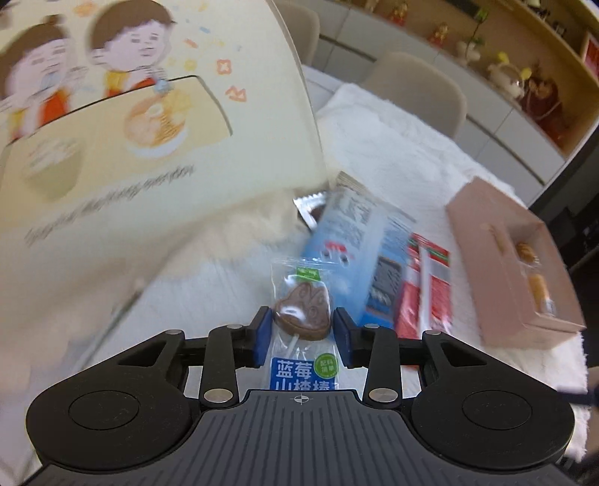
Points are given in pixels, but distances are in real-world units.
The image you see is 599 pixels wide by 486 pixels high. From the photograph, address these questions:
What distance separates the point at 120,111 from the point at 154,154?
3.8 cm

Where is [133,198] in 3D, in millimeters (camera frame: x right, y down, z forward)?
(-108, -31, 158)

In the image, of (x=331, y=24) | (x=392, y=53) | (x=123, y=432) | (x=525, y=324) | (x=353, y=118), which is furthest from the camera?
(x=331, y=24)

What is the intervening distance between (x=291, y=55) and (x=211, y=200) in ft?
0.458

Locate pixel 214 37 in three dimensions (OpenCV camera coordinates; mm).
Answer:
(-60, -148, 150)

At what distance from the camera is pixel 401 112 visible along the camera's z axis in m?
0.536

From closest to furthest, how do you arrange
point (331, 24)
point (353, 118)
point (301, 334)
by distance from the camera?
point (301, 334) < point (353, 118) < point (331, 24)

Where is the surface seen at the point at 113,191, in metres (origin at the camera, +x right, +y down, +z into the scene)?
(-0.117, -0.035, 0.146)

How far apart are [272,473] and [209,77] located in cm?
21.0

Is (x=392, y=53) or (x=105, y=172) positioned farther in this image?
(x=392, y=53)

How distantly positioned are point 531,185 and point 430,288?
1377 mm

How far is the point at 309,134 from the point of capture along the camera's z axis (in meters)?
0.239

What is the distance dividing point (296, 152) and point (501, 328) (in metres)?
0.266

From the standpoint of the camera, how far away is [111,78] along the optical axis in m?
0.117

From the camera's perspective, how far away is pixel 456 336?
0.232m

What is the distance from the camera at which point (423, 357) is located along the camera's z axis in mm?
82

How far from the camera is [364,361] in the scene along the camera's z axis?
0.098 meters

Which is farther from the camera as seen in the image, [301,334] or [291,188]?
[291,188]

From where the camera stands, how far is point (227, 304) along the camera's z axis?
0.184 meters

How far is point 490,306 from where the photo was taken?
0.237 metres

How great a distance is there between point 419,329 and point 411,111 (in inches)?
35.74

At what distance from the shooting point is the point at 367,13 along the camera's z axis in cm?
87.8

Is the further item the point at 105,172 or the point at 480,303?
the point at 480,303
